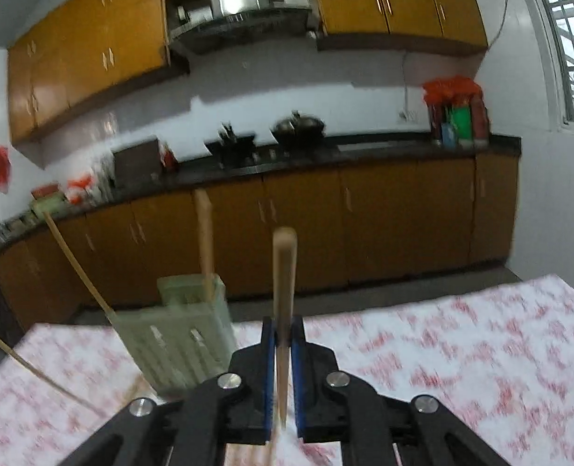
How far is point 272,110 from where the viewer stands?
5.838ft

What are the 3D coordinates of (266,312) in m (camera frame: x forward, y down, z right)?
(1.510, 0.431, -0.110)

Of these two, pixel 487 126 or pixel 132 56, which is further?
pixel 487 126

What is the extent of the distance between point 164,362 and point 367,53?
2041mm

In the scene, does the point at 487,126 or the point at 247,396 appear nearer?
the point at 247,396

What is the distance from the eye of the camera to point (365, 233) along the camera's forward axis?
1455 mm

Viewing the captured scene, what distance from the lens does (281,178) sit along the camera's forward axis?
137.4 cm

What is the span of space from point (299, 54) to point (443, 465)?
80.19 inches

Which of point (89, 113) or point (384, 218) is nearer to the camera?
point (384, 218)

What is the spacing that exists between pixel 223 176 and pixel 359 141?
0.970m

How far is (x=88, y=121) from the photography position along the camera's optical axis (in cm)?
178.6

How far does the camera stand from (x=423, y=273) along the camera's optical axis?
1.551 meters

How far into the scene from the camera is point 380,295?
1.489 meters

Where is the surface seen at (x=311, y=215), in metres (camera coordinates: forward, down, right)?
(1.431, -0.087, 0.122)

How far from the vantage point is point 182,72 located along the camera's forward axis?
1.606 meters

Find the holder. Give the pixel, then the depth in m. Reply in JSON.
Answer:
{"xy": [181, 332], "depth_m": 0.268}

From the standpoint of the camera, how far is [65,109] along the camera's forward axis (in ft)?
4.582

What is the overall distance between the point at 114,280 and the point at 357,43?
7.040ft
